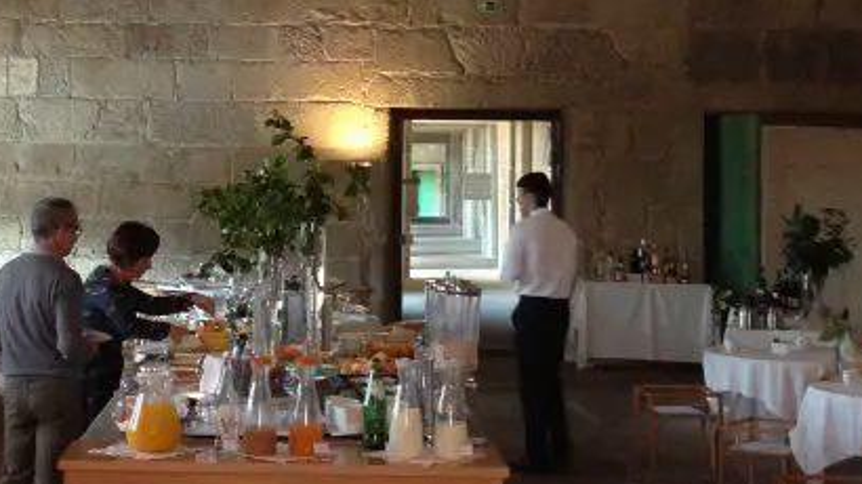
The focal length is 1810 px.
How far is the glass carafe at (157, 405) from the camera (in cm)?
446.1
